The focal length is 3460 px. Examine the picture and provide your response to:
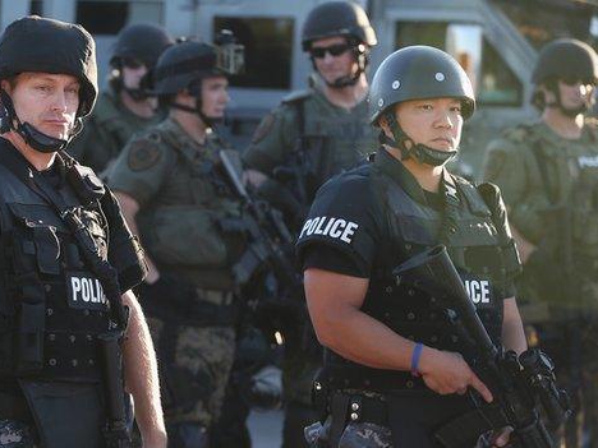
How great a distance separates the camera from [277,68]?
23.3 meters

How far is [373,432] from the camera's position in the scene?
31.8 ft

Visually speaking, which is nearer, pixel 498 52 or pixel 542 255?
pixel 542 255

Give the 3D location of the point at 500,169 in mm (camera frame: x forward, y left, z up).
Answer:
(16815, -977, 267)

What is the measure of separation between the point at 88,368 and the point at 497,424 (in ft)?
4.59

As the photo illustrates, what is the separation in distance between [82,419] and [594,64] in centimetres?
895

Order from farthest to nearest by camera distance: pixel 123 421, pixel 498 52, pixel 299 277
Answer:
pixel 498 52 > pixel 299 277 > pixel 123 421

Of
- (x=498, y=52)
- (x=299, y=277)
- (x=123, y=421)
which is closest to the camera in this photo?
(x=123, y=421)

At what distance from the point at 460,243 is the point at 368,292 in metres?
0.32

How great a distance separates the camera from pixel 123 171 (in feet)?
49.2

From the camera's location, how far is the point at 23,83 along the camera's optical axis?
881 centimetres

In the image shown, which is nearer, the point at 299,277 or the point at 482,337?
the point at 482,337

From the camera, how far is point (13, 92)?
8.86m

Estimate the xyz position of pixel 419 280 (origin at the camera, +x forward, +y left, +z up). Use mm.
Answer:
(9313, -325, -151)

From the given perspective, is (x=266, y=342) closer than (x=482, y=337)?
No

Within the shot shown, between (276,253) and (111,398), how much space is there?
23.3ft

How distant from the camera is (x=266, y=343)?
16.5m

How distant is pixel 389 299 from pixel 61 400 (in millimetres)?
1406

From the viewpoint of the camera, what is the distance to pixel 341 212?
9633 mm

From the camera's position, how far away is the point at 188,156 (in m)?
15.2

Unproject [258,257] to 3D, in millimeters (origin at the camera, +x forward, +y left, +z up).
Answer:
(15601, 181, -150)

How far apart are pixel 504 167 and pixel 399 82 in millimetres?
6751

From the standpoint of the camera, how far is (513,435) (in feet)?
31.7
